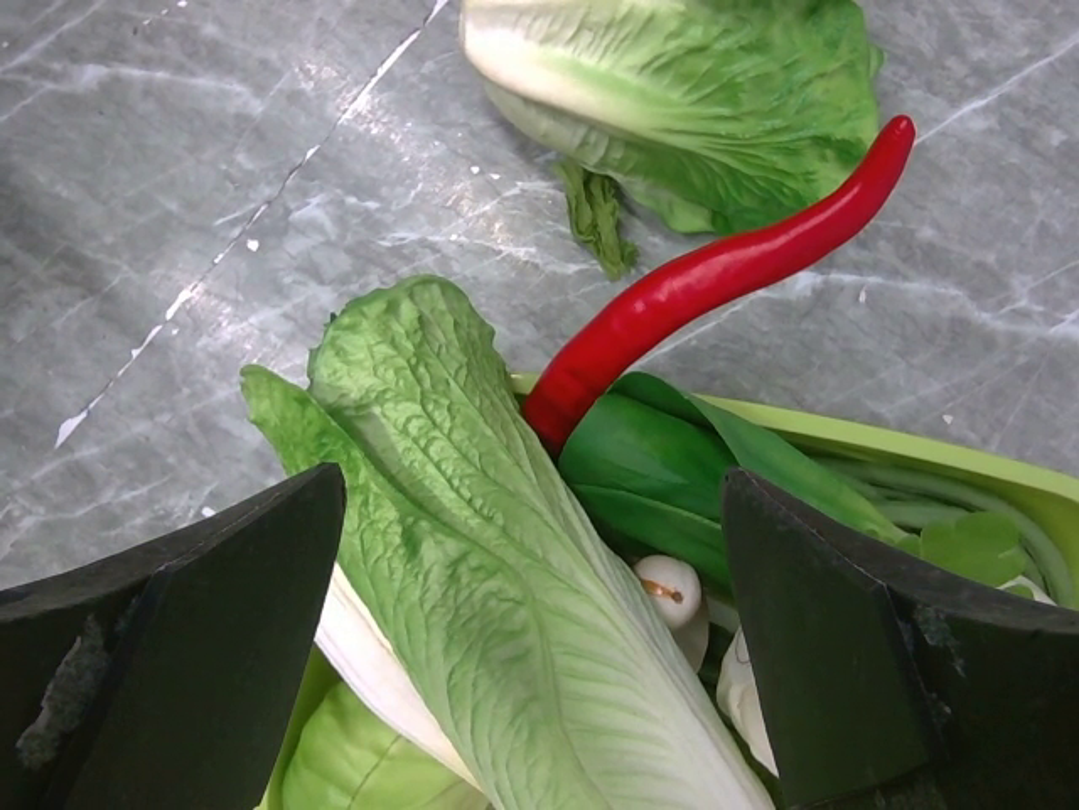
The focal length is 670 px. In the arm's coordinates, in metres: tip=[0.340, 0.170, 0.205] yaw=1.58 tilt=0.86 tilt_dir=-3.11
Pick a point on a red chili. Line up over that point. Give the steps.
Red chili: at (739, 265)
Where the gripper would land: (543, 455)
Offset right in the image: about 0.061 m
Offset up in the image: about 0.059 m
Image right, in the arm's axes = (cos(yaw), sin(yaw)) = (cos(1.58), sin(1.58)) = (-0.009, 1.000)
Image up, in the arm's axes = (-sin(yaw), cos(yaw)) = (-1.000, -0.009)
Move = offset right * image right + offset up * image up = 0.061 * (-0.009, 1.000) + 0.059 * (-1.000, -0.009) = (-0.060, 0.060) m
Target = tip + move = (0.340, 0.170) + (-0.060, 0.060) = (0.280, 0.230) m
Distance to move = sqrt((-0.060)^2 + 0.060^2) = 0.085 m
Already lined up (within 0.02 m)? 0.085 >= 0.02, so no
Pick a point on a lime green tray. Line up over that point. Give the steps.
Lime green tray: at (1047, 493)
Where the gripper would land: (543, 455)
Offset right in the image: about 0.198 m
Offset up in the image: about -0.020 m
Image right, in the arm's axes = (cos(yaw), sin(yaw)) = (cos(1.58), sin(1.58)) = (-0.009, 1.000)
Image up, in the arm's axes = (-sin(yaw), cos(yaw)) = (-1.000, -0.009)
Move = offset right * image right + offset up * image up = 0.198 * (-0.009, 1.000) + (-0.020) * (-1.000, -0.009) = (0.018, 0.198) m
Target = tip + move = (0.340, 0.170) + (0.018, 0.198) = (0.358, 0.368) m
Distance to move = sqrt(0.018^2 + 0.198^2) = 0.199 m
Already lined up (within 0.02 m)? 0.199 >= 0.02, so no
